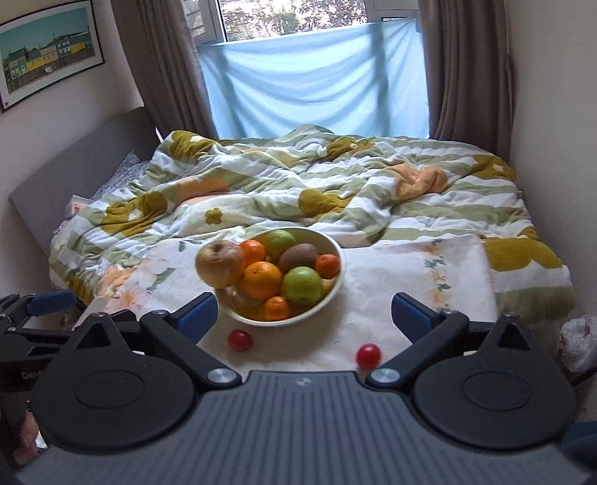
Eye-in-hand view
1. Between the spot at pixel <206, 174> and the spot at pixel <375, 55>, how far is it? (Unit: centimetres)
103.3 cm
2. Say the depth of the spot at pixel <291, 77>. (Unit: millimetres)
1389 mm
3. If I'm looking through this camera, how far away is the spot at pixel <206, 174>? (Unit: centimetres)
101.7 cm
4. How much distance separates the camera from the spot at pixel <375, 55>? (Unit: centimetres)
120.0 cm
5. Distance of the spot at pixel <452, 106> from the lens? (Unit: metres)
1.097 m
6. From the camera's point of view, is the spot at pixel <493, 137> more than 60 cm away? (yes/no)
yes
